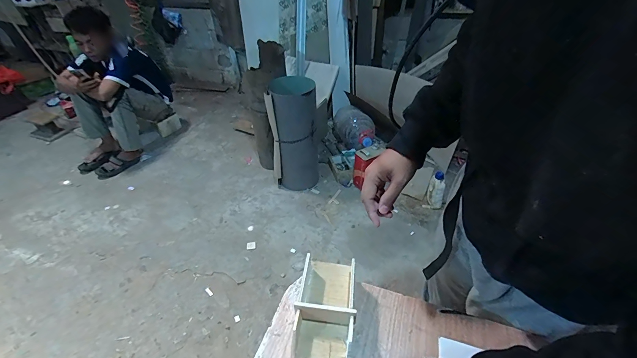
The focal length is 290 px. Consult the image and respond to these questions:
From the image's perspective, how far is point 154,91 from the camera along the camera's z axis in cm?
216.6

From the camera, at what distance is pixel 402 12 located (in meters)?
2.008

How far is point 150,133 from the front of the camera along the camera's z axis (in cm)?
233.2

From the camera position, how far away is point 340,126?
2022mm

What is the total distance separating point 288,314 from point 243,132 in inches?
82.50

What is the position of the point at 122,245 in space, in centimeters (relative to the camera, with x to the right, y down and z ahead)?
(-106.0, 36.2, 157.7)

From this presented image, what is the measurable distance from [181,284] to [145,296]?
0.159 metres

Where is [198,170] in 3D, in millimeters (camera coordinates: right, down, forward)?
(-861, -59, 2097)

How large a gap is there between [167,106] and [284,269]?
1.737 metres

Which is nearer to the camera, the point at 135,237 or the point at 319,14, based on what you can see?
the point at 135,237

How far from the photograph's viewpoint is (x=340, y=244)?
1523 millimetres

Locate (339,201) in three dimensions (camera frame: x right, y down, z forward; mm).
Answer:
(128, 137, 1746)

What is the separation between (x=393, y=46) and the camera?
231.6 cm

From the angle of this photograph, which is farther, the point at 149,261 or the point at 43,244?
the point at 43,244

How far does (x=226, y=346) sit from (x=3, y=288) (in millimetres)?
1240

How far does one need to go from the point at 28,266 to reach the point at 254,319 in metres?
1.298

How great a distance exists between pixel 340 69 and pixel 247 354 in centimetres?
188.7

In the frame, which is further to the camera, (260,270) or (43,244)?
(43,244)

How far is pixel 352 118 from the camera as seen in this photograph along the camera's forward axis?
1.968 metres

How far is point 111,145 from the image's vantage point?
2.409 meters

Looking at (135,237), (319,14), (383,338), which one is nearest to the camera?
(383,338)

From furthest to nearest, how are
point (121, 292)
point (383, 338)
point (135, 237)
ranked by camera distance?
point (135, 237) → point (121, 292) → point (383, 338)

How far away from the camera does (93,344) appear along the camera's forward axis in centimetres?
119.0
